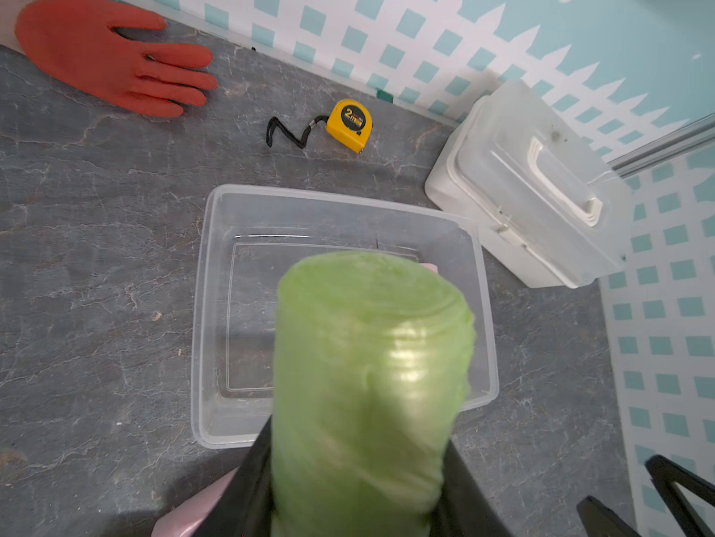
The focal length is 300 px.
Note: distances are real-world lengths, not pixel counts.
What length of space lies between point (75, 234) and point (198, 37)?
263 mm

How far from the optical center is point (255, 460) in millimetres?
77

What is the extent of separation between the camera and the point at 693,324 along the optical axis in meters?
0.53

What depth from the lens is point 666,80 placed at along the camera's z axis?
1.531 feet

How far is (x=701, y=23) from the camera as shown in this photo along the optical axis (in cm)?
38.8

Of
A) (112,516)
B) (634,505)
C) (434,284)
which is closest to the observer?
(434,284)

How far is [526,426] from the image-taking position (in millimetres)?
453

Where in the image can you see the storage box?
[202, 326]

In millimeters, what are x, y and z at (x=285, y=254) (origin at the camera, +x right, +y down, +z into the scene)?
(-86, -16, 354)

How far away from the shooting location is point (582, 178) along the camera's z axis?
15.94 inches

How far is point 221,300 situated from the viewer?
318mm

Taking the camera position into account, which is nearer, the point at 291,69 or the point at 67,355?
the point at 67,355

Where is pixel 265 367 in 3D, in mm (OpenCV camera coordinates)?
(-100, 100, 323)

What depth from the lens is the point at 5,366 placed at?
242 millimetres

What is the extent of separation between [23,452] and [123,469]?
0.242 ft

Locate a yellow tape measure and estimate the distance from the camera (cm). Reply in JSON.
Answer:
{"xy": [349, 125], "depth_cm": 39.8}

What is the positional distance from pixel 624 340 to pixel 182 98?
0.85 m

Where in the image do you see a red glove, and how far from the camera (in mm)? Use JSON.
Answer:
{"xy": [100, 56], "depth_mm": 299}

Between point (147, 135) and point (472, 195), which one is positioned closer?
point (147, 135)

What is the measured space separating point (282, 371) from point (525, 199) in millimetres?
398
